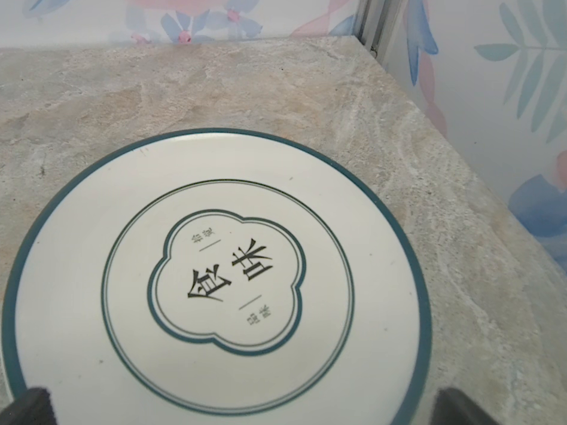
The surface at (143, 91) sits 13 inches from the camera.
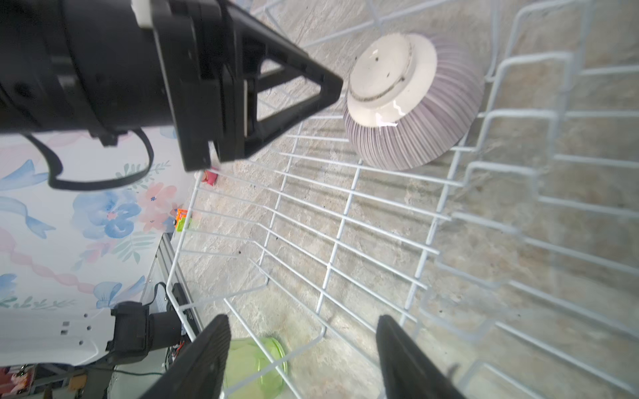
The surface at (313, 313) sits 10 inches from the camera.
